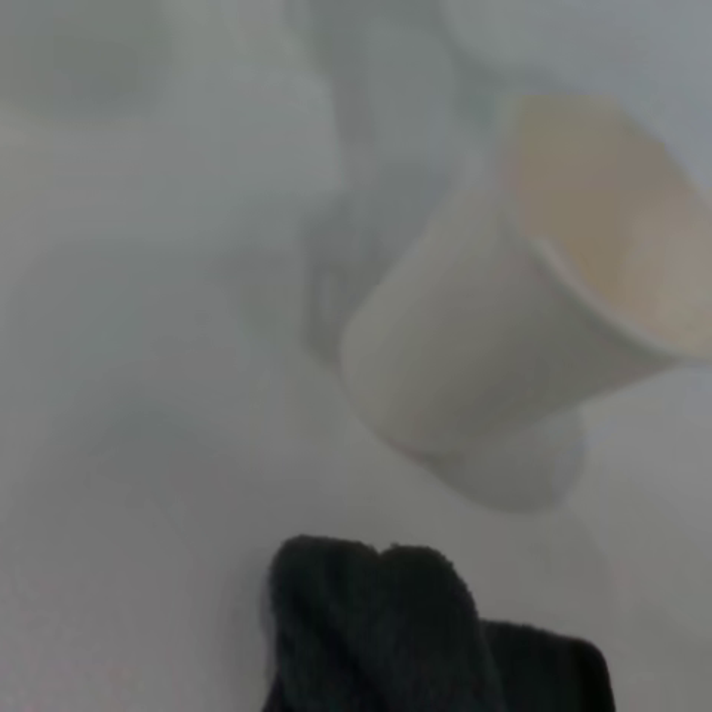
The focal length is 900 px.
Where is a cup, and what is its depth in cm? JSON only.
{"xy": [552, 288], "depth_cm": 18.2}
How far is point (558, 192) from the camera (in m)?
0.23
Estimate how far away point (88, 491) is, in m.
0.20
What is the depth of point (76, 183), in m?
0.24
